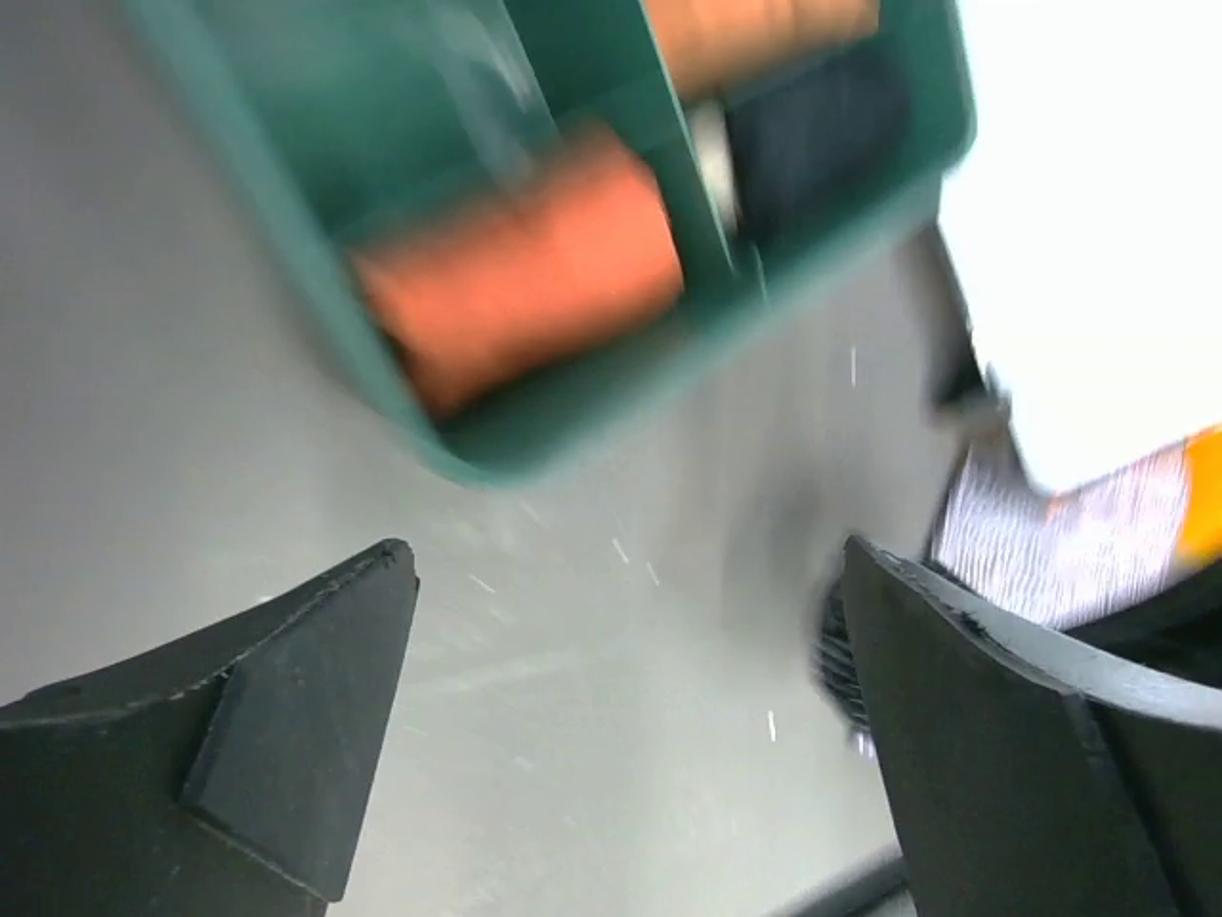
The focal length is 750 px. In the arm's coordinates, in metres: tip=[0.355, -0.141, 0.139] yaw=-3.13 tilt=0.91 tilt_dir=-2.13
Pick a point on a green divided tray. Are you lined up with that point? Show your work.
Green divided tray: pixel (319, 96)
Going straight down, the gripper lands at: (411, 472)
Error right in the image: about -0.025 m
Error up in the image: about 0.117 m
Image right, in the arm's axes = (cos(yaw), sin(yaw)) = (cos(-3.13), sin(-3.13)) = (-1.000, -0.012)
Image up, in the arm's axes = (-sin(yaw), cos(yaw)) = (0.012, -1.000)
Move = error right * image right + error up * image up = -0.025 * (-1.000, -0.012) + 0.117 * (0.012, -1.000) = (0.026, -0.117) m
Goal = tip + move = (0.355, -0.141) + (0.026, -0.117) = (0.381, -0.258) m
Distance to move = sqrt(0.026^2 + (-0.117)^2) = 0.120 m
Lined up (within 0.02 m)? 0.120 >= 0.02, so no
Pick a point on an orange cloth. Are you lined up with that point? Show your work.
Orange cloth: pixel (537, 276)
Going straight down, the gripper lands at: (411, 472)
Error right in the image: about 0.017 m
Error up in the image: about 0.062 m
Image right, in the arm's axes = (cos(yaw), sin(yaw)) = (cos(-3.13), sin(-3.13)) = (-1.000, -0.012)
Image up, in the arm's axes = (-sin(yaw), cos(yaw)) = (0.012, -1.000)
Move = error right * image right + error up * image up = 0.017 * (-1.000, -0.012) + 0.062 * (0.012, -1.000) = (-0.016, -0.062) m
Goal = tip + move = (0.355, -0.141) + (-0.016, -0.062) = (0.339, -0.203) m
Distance to move = sqrt((-0.016)^2 + (-0.062)^2) = 0.064 m
Lined up (within 0.02 m)? 0.064 >= 0.02, so no
